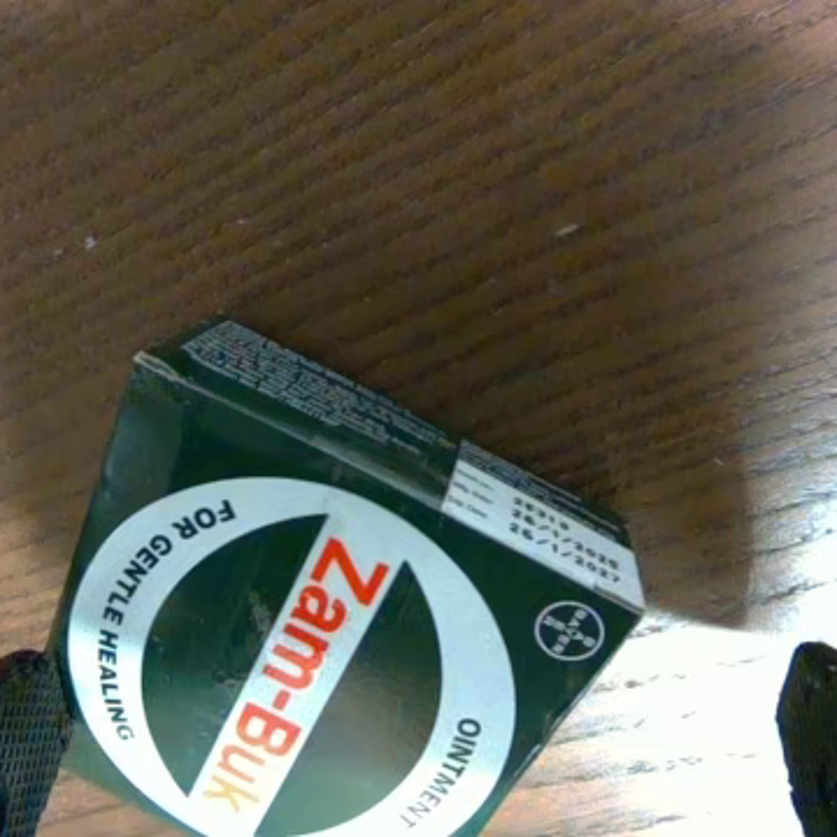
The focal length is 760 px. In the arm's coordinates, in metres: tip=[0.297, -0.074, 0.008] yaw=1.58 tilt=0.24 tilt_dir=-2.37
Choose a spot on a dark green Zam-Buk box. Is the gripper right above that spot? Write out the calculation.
Dark green Zam-Buk box: pixel (354, 603)
Where the gripper would land: (396, 686)
Offset right in the image ≈ -0.004 m
Offset up in the image ≈ 0.015 m
Image right, in the arm's axes = (cos(yaw), sin(yaw)) = (cos(1.58), sin(1.58)) = (-0.009, 1.000)
Image up, in the arm's axes = (-sin(yaw), cos(yaw)) = (-1.000, -0.009)
Move = offset right · image right + offset up · image up = -0.004 · (-0.009, 1.000) + 0.015 · (-1.000, -0.009) = (-0.015, -0.004) m
Goal = tip + move = (0.297, -0.074) + (-0.015, -0.004) = (0.282, -0.078) m
Length of the move = √((-0.015)² + (-0.004)²) = 0.016 m
Lined up (within 0.02 m)? 0.016 < 0.02, so yes
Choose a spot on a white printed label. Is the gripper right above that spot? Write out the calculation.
White printed label: pixel (503, 512)
Where the gripper would land: (396, 686)
Offset right in the image ≈ 0.012 m
Offset up in the image ≈ 0.024 m
Image right, in the arm's axes = (cos(yaw), sin(yaw)) = (cos(1.58), sin(1.58)) = (-0.009, 1.000)
Image up, in the arm's axes = (-sin(yaw), cos(yaw)) = (-1.000, -0.009)
Move = offset right · image right + offset up · image up = 0.012 · (-0.009, 1.000) + 0.024 · (-1.000, -0.009) = (-0.024, 0.012) m
Goal = tip + move = (0.297, -0.074) + (-0.024, 0.012) = (0.273, -0.062) m
Length of the move = √((-0.024)² + 0.012²) = 0.027 m
Lined up (within 0.02 m)? 0.027 ≥ 0.02, so no
